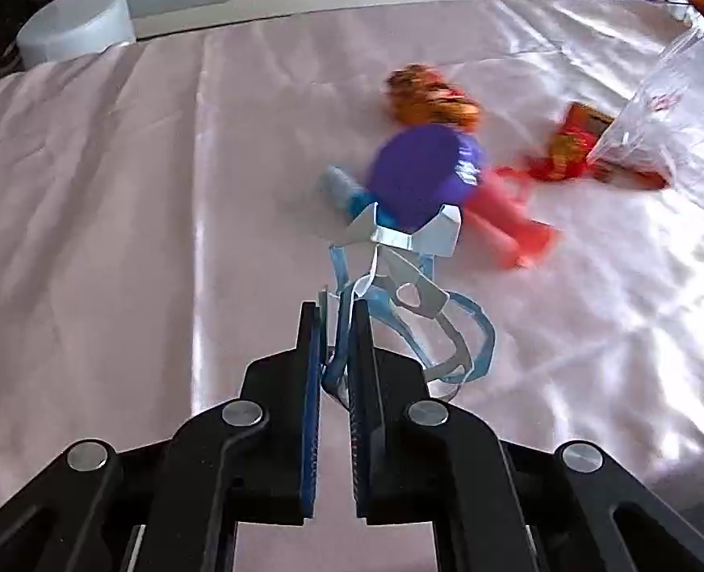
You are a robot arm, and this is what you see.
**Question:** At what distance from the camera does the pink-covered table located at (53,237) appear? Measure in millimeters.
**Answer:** The depth of the pink-covered table located at (53,237) is 289 millimeters.

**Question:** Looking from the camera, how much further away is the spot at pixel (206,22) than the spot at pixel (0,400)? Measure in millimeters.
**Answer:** The offset in depth of the spot at pixel (206,22) relative to the spot at pixel (0,400) is 1125 millimeters.

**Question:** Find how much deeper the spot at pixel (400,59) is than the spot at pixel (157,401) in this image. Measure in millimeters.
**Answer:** The offset in depth of the spot at pixel (400,59) relative to the spot at pixel (157,401) is 192 millimeters.

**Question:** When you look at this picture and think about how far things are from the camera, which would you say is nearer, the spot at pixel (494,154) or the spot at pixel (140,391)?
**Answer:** Depth-wise, of the spot at pixel (494,154) and the spot at pixel (140,391), the nearer is the spot at pixel (140,391).

